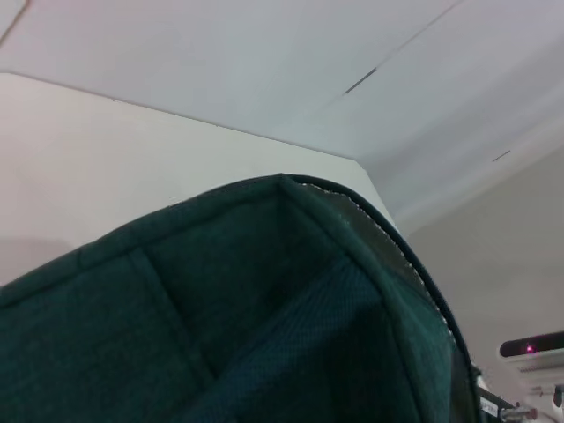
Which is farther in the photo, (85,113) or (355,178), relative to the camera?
(355,178)

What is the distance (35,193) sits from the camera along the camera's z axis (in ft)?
1.149

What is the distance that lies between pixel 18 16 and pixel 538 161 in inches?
54.54

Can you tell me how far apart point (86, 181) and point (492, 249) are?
1.339 metres

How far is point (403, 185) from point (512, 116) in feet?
0.790

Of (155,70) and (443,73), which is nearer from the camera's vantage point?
(155,70)

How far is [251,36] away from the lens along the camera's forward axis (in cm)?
46.2

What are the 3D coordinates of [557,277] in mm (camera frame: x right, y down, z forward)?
(743, 168, 1434)

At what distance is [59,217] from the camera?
1.164ft

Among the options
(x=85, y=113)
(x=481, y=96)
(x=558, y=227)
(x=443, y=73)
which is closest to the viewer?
(x=85, y=113)

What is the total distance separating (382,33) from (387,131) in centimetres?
26.8

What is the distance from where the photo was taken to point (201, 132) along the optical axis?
1.806 ft

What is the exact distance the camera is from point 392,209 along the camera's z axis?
1.268 meters

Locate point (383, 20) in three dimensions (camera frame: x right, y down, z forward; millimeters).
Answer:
(104, -187, 523)

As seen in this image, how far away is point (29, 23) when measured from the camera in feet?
1.168

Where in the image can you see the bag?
(264, 325)

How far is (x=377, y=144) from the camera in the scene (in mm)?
830

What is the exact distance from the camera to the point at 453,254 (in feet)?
5.084
